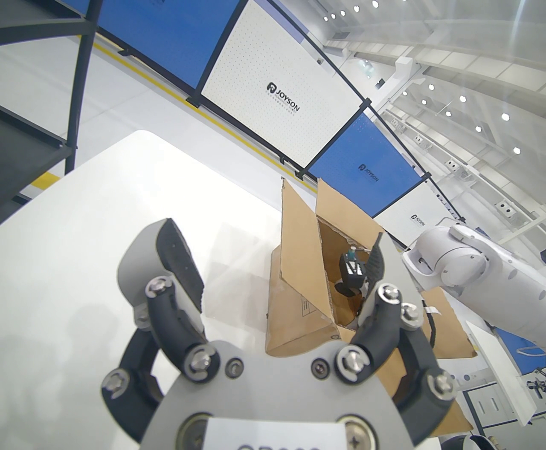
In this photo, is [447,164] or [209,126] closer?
[209,126]

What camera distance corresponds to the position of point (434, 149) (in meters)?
5.711

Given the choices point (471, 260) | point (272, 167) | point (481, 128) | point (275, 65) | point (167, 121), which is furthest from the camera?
point (481, 128)

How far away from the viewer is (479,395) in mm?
1996

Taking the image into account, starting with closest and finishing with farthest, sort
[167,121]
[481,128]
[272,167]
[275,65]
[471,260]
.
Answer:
[471,260], [167,121], [275,65], [272,167], [481,128]

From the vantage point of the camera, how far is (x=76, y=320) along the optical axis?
0.228 meters

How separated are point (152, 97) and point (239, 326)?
2.082 metres

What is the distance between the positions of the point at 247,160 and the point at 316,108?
0.949m

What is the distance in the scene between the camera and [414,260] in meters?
0.389

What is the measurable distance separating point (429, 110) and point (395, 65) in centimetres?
161.4

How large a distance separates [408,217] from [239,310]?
11.856 ft

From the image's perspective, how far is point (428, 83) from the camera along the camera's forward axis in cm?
543.3

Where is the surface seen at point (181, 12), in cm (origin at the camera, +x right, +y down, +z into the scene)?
(-82.0, -179.7, 157.6)

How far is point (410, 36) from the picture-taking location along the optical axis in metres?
5.000

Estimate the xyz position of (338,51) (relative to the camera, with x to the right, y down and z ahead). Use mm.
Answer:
(1596, -4652, 5217)

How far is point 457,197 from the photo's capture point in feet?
18.449

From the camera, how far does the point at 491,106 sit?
14.367ft

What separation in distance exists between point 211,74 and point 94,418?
8.014 feet

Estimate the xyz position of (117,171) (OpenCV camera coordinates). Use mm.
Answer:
(-310, -103, 379)

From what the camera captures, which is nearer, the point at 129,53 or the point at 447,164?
the point at 129,53

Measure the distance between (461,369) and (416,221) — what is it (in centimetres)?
210.3

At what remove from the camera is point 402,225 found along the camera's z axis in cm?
334.6

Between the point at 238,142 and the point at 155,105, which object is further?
the point at 238,142
